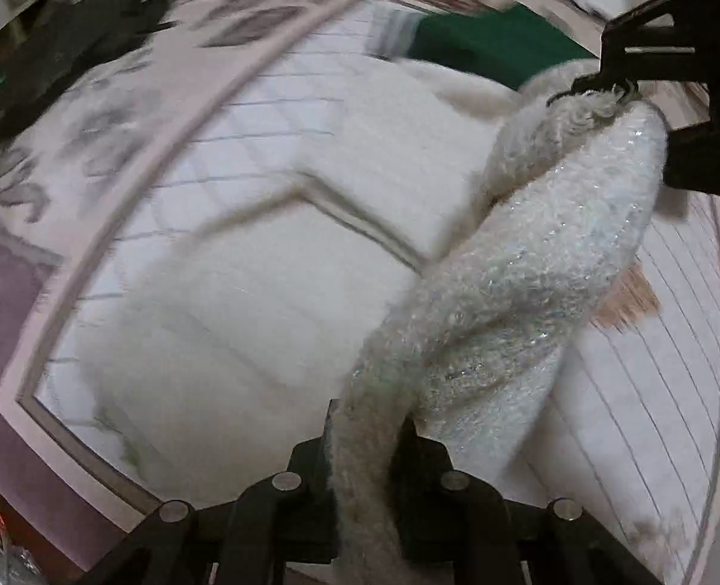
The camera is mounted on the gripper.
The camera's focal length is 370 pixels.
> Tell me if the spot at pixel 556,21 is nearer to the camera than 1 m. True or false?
true
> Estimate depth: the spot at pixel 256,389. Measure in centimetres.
Close to 24.2 cm.
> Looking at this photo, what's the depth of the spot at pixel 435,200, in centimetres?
31.3 cm from the camera.
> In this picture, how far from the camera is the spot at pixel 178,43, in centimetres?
Approximately 41.8 cm.
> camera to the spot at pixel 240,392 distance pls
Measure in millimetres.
It's 241 mm away.
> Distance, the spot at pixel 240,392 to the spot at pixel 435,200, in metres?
Roughly 0.222 m in a straight line.
